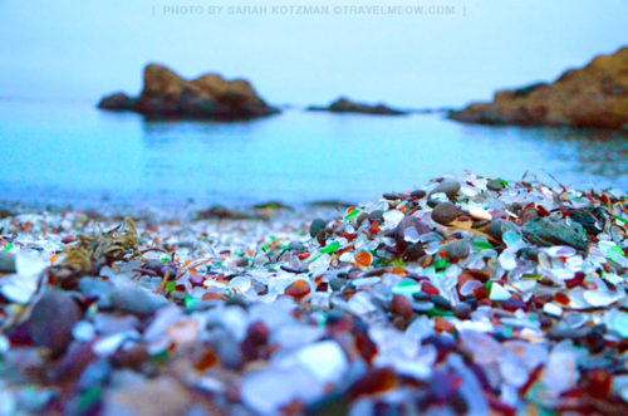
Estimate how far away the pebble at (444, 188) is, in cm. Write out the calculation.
Opposite edges: (430, 191), (457, 194)
True size ≈ 2.6 cm
Size in the image = sqrt((457 - 430)^2 + (194 - 191)^2) = 27 px
Focal length ≈ 620 px
Distance = focal length * true size / size in the image = 620 * 2.6 / 27 = 59.7 cm
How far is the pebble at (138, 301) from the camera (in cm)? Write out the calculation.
Opposite edges: (110, 293), (166, 305)
True size ≈ 3.0 cm
Size in the image = sqrt((166 - 110)^2 + (305 - 293)^2) = 57 px
Distance = focal length * true size / size in the image = 620 * 3.0 / 57 = 32.6 cm
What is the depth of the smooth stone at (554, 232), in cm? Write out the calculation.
Opposite edges: (521, 229), (587, 237)
True size ≈ 5.0 cm
Size in the image = sqrt((587 - 521)^2 + (237 - 229)^2) = 66 px
Distance = focal length * true size / size in the image = 620 * 5.0 / 66 = 47.0 cm
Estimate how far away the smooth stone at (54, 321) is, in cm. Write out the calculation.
Opposite edges: (64, 291), (40, 346)
True size ≈ 3.0 cm
Size in the image = sqrt((64 - 40)^2 + (346 - 291)^2) = 60 px
Distance = focal length * true size / size in the image = 620 * 3.0 / 60 = 31.0 cm
